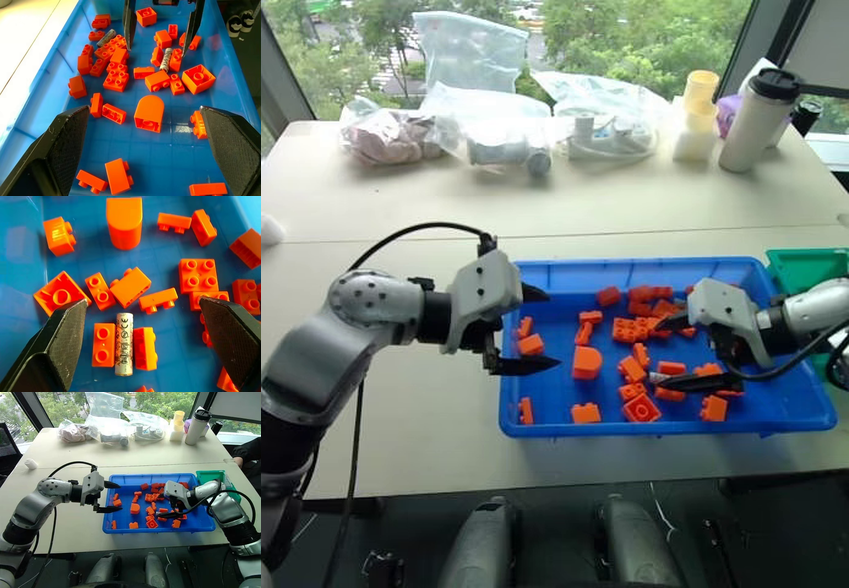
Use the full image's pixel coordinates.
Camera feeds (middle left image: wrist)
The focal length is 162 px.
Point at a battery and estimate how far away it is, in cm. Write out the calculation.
Location: (124, 344)
Opposite edges: (123, 375), (124, 313)
Span in pixels = √((124 − 123)² + (375 − 313)²) = 62 px
Actual span ≈ 4.6 cm
Depth = focal length × actual span / span in pixels = 162 × 4.6 / 62 = 12.0 cm
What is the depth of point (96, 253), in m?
0.158
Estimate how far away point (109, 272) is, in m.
0.152
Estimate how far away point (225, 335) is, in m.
0.075
